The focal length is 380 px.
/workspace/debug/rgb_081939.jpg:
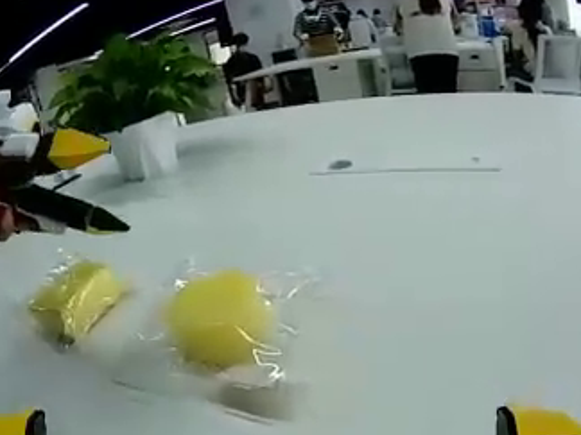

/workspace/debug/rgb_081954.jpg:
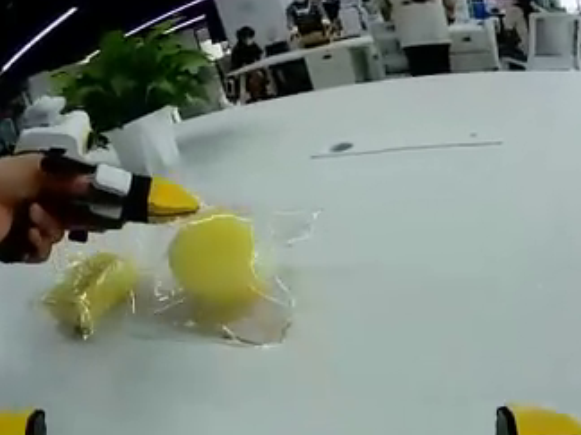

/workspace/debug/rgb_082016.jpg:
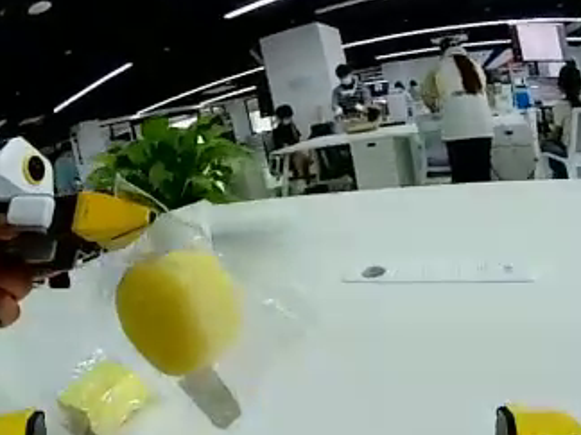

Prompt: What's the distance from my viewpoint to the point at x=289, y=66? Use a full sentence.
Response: The point at x=289, y=66 appears at a camera distance of 571.3 centimetres.

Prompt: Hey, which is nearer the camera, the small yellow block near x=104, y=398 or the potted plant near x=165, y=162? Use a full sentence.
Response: Between the small yellow block near x=104, y=398 and the potted plant near x=165, y=162, the one more in the foreground is the small yellow block.

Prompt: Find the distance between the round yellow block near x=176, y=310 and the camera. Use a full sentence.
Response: The camera is separated from the round yellow block near x=176, y=310 by 18.8 centimetres.

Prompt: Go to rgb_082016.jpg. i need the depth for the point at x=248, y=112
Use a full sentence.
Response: In camera coordinates, the point at x=248, y=112 has a depth of 574.9 centimetres.

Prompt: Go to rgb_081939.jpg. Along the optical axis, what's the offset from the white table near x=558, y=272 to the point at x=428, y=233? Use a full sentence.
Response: The difference in camera distance, the point at x=428, y=233 minus the white table near x=558, y=272, is 10.2 centimetres.

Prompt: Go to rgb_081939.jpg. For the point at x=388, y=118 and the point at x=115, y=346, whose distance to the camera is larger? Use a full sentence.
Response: Of the point at x=388, y=118 and the point at x=115, y=346, the camera is farther from the point at x=388, y=118.

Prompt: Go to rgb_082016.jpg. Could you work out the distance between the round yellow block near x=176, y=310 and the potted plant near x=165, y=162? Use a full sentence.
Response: Measured point to point, the round yellow block near x=176, y=310 and the potted plant near x=165, y=162 are 61.9 centimetres apart.

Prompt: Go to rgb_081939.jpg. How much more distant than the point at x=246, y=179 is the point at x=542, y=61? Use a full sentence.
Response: Behind the point at x=246, y=179, at a greater camera distance, sits the point at x=542, y=61, by 119.3 centimetres.

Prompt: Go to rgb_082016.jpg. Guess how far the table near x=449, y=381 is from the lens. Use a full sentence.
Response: Along the camera's viewing axis, the table near x=449, y=381 is 31.2 centimetres out.

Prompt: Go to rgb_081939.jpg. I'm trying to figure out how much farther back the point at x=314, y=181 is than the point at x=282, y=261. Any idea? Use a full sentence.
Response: The point at x=314, y=181 sits deeper in the scene than the point at x=282, y=261, by 17.3 centimetres.

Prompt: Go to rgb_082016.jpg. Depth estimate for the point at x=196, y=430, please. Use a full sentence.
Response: The point at x=196, y=430 sits 31.4 centimetres from the camera.

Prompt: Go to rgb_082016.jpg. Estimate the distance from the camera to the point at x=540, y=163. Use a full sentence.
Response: The z-distance from the camera to the point at x=540, y=163 is 238.5 centimetres.

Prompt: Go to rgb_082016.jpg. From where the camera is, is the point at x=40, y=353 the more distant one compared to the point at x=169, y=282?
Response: Yes.

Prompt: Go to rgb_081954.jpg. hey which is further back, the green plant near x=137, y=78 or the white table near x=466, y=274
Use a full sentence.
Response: In terms of distance to the camera, between the green plant near x=137, y=78 and the white table near x=466, y=274 the larger belongs to the green plant.

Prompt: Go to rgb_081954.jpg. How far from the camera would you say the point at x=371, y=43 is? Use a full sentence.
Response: In camera coordinates, the point at x=371, y=43 has a depth of 297.4 centimetres.

